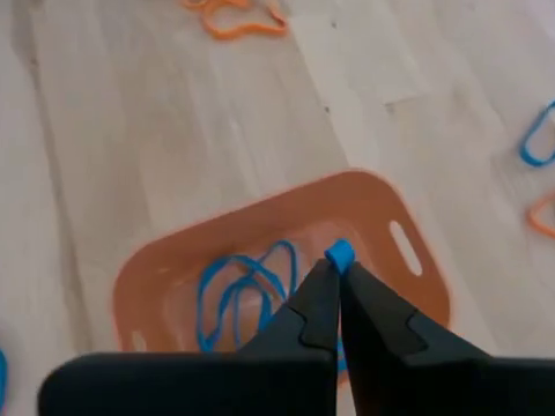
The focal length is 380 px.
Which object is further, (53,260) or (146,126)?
(146,126)

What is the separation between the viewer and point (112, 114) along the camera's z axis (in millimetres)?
268

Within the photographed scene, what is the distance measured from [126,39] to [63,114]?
75 millimetres

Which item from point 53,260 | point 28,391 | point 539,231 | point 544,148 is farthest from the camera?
point 544,148

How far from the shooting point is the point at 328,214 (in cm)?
24.3

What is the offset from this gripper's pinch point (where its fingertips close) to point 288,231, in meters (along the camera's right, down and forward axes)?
(-0.012, -0.004, 0.136)

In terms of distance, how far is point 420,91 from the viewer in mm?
296

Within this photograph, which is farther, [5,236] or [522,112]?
[522,112]

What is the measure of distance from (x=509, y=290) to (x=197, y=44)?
29.2 cm

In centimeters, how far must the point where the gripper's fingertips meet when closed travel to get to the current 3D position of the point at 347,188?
11.4

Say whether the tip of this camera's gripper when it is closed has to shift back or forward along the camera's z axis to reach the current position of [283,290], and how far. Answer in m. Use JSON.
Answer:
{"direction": "forward", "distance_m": 0.125}

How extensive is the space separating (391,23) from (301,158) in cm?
15.7

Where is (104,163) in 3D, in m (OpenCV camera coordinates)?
(-0.113, -0.029, 0.256)

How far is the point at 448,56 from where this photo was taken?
1.020 feet

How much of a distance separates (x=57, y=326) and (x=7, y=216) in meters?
0.076

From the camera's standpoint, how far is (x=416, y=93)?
29.5 centimetres

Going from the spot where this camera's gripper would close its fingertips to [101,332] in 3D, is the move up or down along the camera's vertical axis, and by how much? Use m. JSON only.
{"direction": "down", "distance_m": 0.052}

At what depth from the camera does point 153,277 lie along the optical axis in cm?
20.9

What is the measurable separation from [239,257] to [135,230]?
0.068 meters

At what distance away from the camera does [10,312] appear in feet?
0.732

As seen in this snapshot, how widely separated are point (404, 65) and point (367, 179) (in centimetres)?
15.3

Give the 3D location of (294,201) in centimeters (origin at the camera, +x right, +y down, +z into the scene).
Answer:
(1.0, -0.4, 20.9)

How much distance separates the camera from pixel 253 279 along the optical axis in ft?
0.770

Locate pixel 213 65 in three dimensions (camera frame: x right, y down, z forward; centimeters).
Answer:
(-4.8, -10.8, 28.8)

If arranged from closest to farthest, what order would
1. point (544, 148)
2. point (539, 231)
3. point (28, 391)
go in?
point (28, 391), point (539, 231), point (544, 148)

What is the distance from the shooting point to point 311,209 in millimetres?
229
